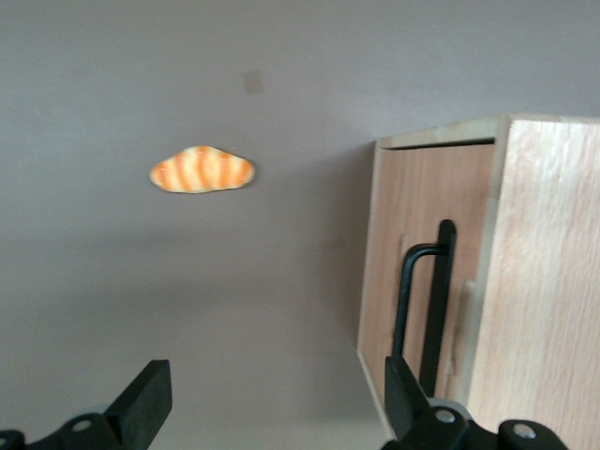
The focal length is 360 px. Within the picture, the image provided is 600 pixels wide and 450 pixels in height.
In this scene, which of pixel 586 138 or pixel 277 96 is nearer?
pixel 586 138

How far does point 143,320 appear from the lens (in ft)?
1.84

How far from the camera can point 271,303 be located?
0.57 meters

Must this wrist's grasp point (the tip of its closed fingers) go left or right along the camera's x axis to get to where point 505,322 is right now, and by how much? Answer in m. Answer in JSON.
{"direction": "right", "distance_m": 0.140}

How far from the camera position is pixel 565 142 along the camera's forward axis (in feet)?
0.68

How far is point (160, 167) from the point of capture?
491 mm

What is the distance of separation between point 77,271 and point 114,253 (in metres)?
0.06

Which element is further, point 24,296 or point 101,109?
point 24,296

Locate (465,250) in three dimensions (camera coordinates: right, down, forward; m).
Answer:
(0.116, 0.014, 0.259)

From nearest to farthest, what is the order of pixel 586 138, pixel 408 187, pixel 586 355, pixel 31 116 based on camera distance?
pixel 586 138 → pixel 586 355 → pixel 408 187 → pixel 31 116

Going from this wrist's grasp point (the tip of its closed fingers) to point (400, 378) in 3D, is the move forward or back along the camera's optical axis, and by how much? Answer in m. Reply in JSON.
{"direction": "back", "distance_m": 0.037}

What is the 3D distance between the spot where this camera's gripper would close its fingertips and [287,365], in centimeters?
45.6

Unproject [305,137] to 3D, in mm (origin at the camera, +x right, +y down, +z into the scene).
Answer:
(3, -133, 520)

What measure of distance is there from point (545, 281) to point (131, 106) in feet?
1.70

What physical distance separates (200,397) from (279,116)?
46.3 centimetres

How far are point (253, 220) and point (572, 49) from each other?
0.52m

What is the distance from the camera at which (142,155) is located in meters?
0.51

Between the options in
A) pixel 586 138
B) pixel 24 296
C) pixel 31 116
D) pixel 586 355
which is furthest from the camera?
pixel 24 296

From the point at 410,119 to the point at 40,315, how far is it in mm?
628

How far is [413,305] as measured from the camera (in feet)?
1.17

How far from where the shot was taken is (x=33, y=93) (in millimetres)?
492

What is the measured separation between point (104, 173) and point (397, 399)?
1.716ft

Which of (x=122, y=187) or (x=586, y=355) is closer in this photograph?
(x=586, y=355)

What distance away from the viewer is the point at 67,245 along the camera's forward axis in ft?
1.75

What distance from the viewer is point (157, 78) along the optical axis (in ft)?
1.62

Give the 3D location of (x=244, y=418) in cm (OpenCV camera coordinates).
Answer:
(-9.8, 31.4, 60.4)

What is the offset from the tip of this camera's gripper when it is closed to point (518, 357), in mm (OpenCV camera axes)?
(152, 30, 70)
